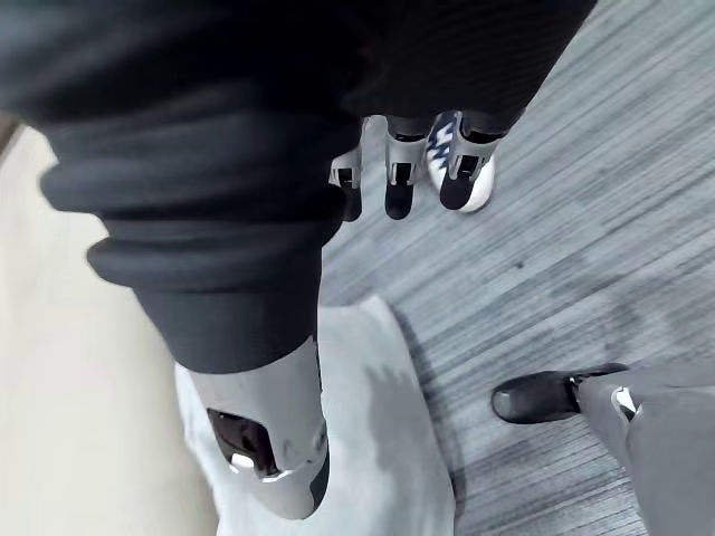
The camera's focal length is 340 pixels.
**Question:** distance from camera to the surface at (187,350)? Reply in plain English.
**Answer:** Measured from the camera, the surface at (187,350) is 67 mm away.

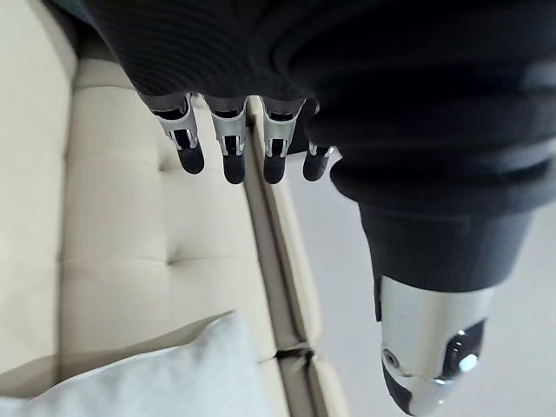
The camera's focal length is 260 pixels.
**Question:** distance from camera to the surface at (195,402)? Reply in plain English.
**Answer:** Measured from the camera, the surface at (195,402) is 333 mm away.

